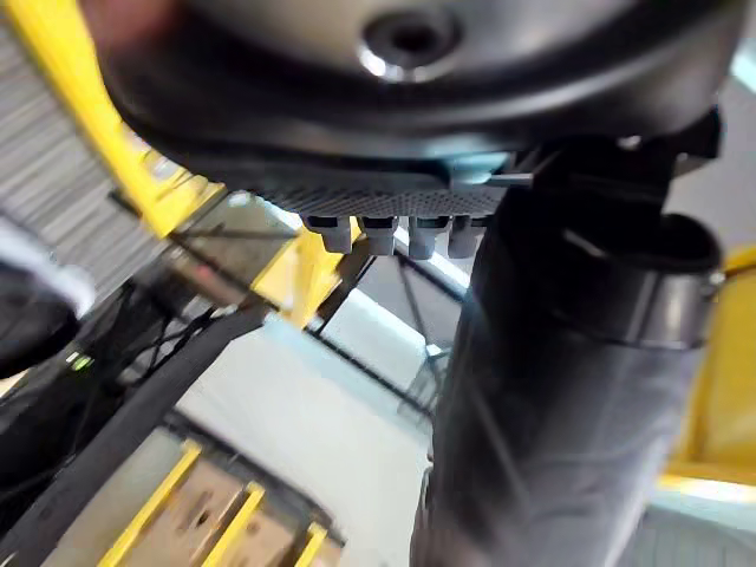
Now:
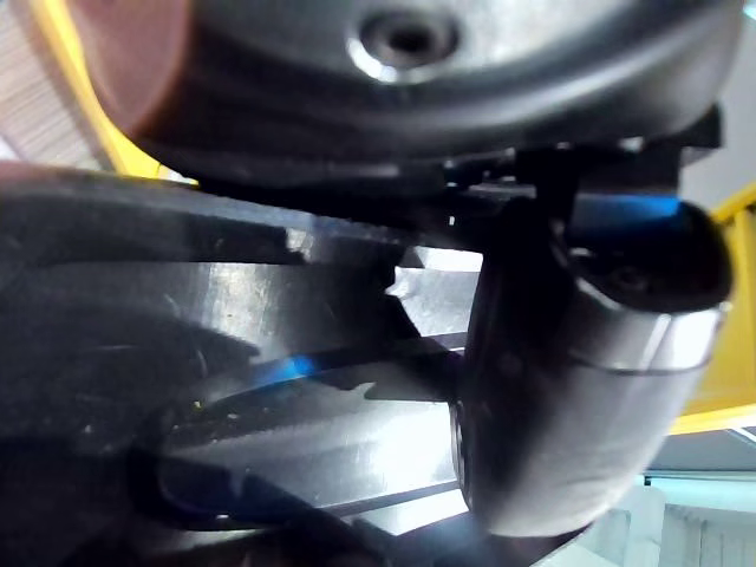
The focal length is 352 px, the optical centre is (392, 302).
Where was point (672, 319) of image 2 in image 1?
moved
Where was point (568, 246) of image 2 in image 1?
moved
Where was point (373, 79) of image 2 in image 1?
moved
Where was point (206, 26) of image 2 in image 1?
on the gripper
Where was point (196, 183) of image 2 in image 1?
moved
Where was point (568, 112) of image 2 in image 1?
on the gripper
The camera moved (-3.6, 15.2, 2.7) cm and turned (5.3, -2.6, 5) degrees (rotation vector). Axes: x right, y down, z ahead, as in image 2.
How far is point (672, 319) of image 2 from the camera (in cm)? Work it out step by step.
Same point in image 1: it moved, so can't triangulate
Depth by eye ≈ 4.4 cm
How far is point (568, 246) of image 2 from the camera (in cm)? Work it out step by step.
Same point in image 1: it moved, so can't triangulate
Depth by eye ≈ 5.2 cm
